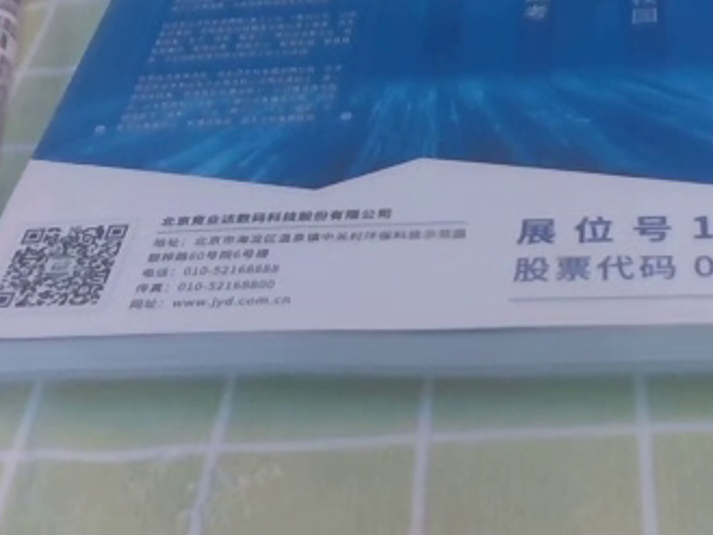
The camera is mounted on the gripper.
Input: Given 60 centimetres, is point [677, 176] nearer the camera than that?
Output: yes
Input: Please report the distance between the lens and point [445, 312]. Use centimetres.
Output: The depth is 27.5 centimetres.
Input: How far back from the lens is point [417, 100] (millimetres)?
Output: I'd say 329 millimetres.
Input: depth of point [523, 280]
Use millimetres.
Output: It's roughly 278 millimetres from the lens.
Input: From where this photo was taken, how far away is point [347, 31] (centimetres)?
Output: Roughly 35.7 centimetres from the viewpoint.
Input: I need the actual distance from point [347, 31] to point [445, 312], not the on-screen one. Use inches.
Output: 4.4 inches
